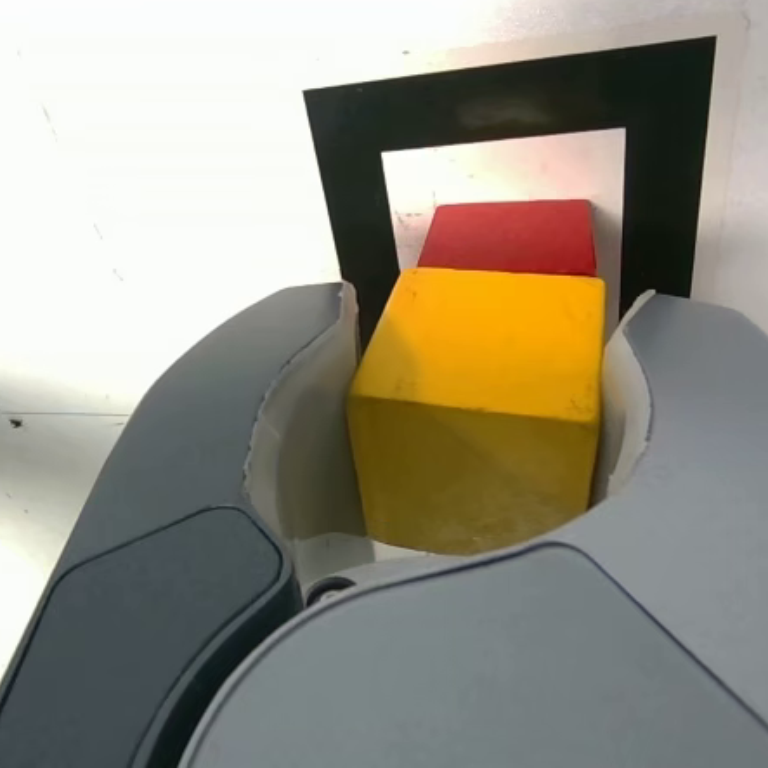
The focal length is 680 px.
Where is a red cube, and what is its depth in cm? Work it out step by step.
Position in the image: (522, 238)
Endpoints: (427, 237), (592, 237)
Size in pixels = 592 − 427 = 165 px
Actual size ≈ 3.9 cm
Distance from the camera = focal length × actual size ÷ size in pixels = 680 × 3.9 ÷ 165 = 16.1 cm
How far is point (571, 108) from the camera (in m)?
0.164
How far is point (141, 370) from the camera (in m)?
0.247
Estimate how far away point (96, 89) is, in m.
0.189
